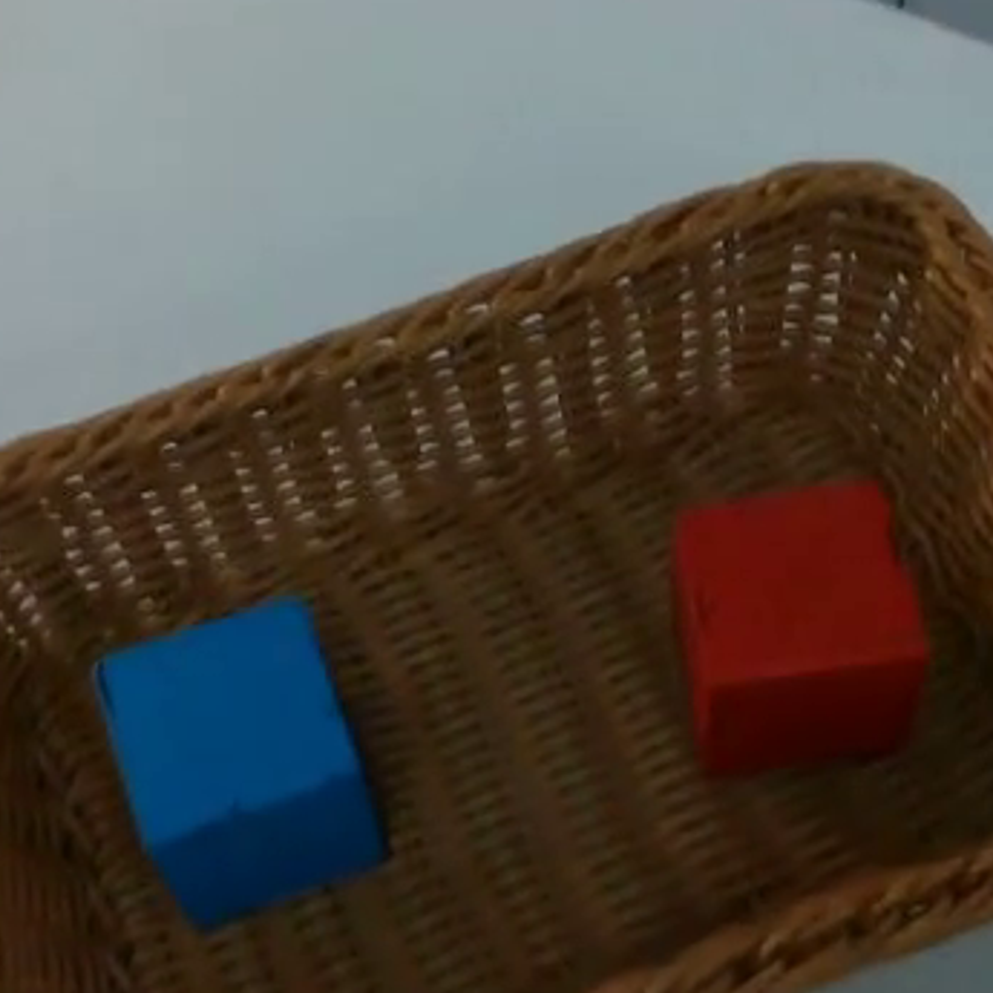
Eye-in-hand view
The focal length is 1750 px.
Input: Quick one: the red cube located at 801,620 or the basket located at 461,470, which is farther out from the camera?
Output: The basket sits farther back.
